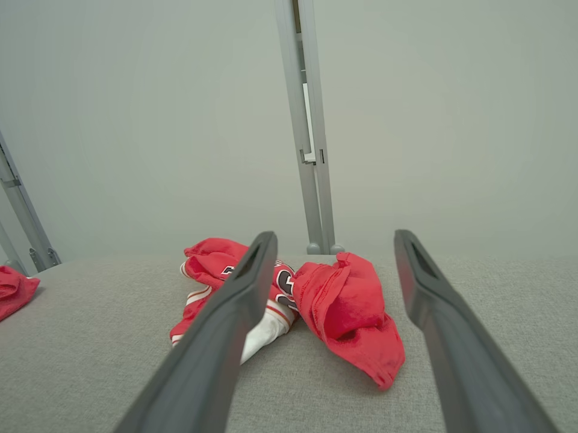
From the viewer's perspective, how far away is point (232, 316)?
7.8cm

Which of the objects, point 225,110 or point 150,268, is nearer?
point 150,268

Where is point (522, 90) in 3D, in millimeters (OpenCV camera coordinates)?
(489, -266, 557)

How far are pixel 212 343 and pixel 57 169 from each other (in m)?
1.205

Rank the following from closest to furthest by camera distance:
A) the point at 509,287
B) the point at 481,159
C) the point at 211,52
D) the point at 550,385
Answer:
the point at 550,385 < the point at 509,287 < the point at 481,159 < the point at 211,52

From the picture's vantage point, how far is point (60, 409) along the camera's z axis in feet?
0.974

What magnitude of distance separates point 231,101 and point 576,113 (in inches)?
30.77

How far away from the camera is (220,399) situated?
6.6 centimetres

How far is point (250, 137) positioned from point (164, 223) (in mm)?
410

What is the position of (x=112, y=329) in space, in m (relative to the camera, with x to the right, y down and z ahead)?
(-0.221, 0.143, 0.396)

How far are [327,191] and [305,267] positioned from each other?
420mm

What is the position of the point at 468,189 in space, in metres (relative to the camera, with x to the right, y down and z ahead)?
(0.428, -0.064, 0.660)

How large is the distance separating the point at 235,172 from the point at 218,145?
85mm

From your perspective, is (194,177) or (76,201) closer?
(194,177)

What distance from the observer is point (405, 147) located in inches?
26.40

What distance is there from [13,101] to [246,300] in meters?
1.272

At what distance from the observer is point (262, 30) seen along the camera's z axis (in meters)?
0.683

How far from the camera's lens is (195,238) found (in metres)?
0.959

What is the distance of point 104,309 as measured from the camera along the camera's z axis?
44.4cm

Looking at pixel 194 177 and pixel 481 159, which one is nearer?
pixel 481 159

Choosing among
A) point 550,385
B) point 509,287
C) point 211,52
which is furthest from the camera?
point 211,52

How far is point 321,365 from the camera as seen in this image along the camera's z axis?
11.26 inches

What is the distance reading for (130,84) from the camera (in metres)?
0.831
